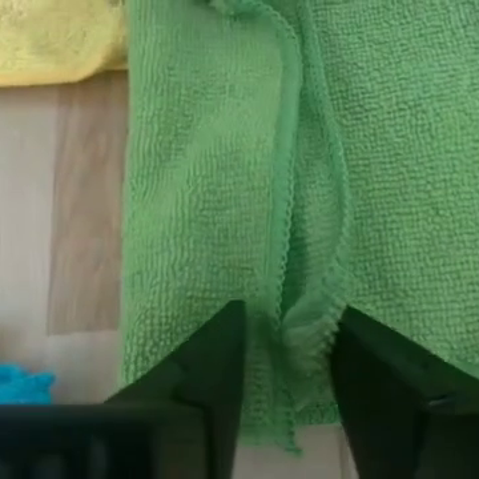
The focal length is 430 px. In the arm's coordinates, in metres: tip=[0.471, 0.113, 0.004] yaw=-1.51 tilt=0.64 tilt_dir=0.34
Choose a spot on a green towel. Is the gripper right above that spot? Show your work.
Green towel: pixel (397, 157)
Where the gripper would land: (283, 314)
Error right in the image ≈ 0.032 m
Error up in the image ≈ 0.044 m
Image right, in the arm's axes = (cos(yaw), sin(yaw)) = (cos(-1.51), sin(-1.51)) = (0.061, -0.998)
Image up, in the arm's axes = (-sin(yaw), cos(yaw)) = (0.998, 0.061)
Move = error right × image right + error up × image up = 0.032 × (0.061, -0.998) + 0.044 × (0.998, 0.061) = (0.046, -0.029) m
Goal = tip + move = (0.471, 0.113) + (0.046, -0.029) = (0.517, 0.084) m
Length of the move = √(0.046² + (-0.029)²) = 0.054 m
Lined up (within 0.02 m)? 0.054 ≥ 0.02, so no
